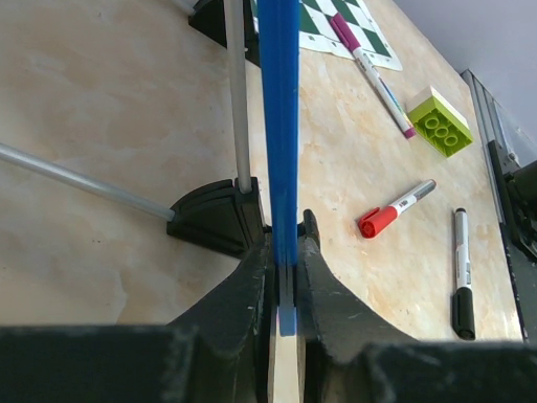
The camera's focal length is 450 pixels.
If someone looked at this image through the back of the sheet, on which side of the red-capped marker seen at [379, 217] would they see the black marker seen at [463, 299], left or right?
Left.

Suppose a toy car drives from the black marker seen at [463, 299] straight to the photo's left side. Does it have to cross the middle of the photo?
Yes.

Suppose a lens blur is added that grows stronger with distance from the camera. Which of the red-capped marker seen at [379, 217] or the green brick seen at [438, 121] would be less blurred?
The red-capped marker.

